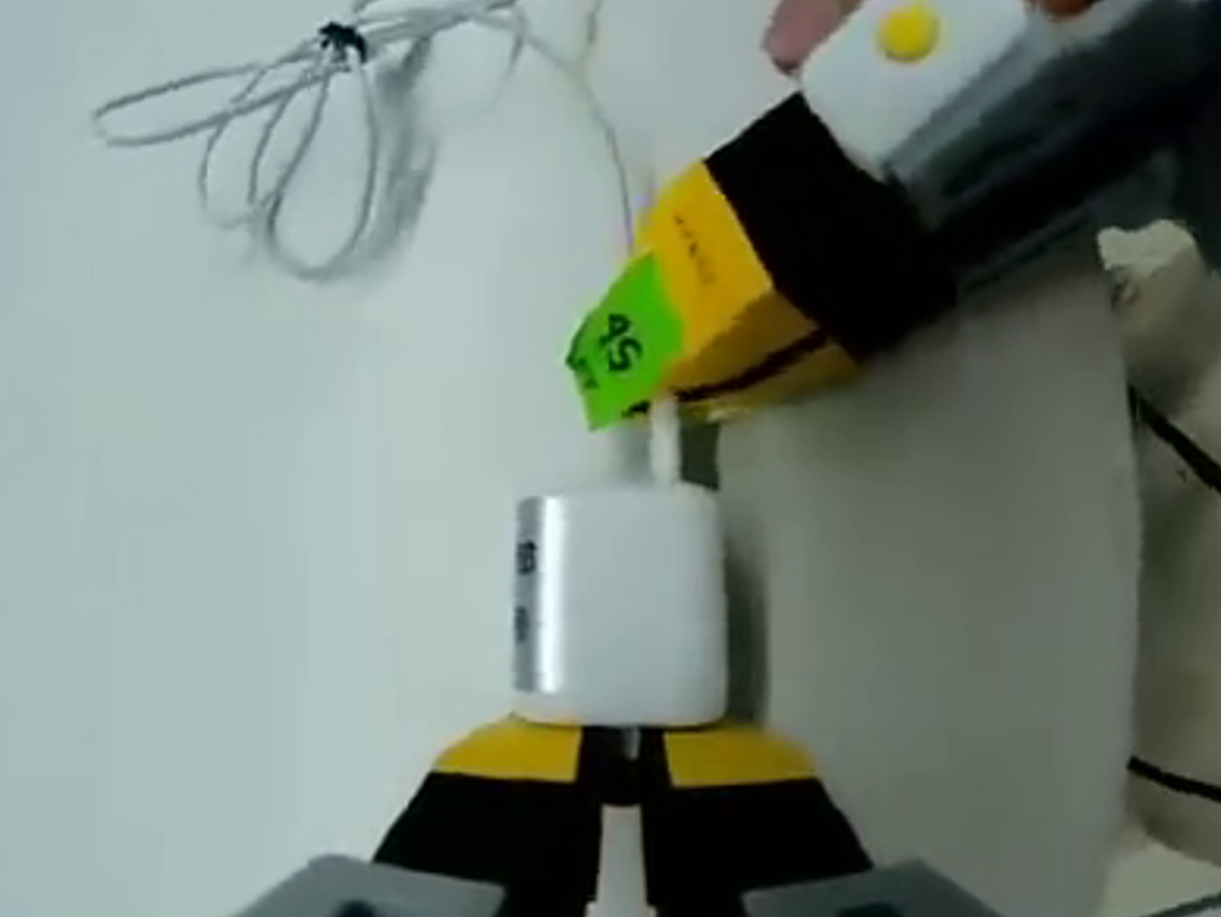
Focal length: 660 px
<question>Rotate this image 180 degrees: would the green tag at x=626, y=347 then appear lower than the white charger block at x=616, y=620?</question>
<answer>yes</answer>
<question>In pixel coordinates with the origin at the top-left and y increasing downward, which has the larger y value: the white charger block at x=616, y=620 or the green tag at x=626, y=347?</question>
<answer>the white charger block</answer>
